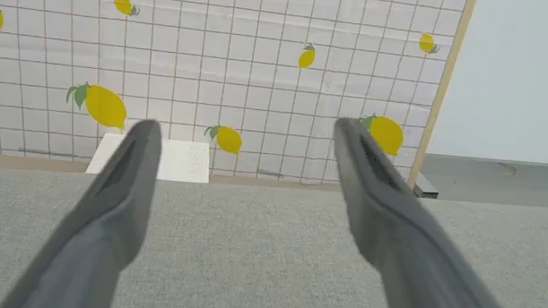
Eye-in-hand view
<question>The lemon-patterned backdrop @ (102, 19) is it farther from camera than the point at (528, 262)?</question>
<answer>Yep</answer>
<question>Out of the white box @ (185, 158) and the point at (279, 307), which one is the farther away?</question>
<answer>The white box @ (185, 158)</answer>
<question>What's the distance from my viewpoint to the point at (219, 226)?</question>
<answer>Approx. 14.4 inches</answer>
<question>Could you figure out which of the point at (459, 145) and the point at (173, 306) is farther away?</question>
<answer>The point at (459, 145)</answer>
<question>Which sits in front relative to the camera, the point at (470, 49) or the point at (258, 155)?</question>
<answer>The point at (258, 155)</answer>
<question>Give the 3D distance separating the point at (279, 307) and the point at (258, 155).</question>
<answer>Approx. 26.8 inches</answer>
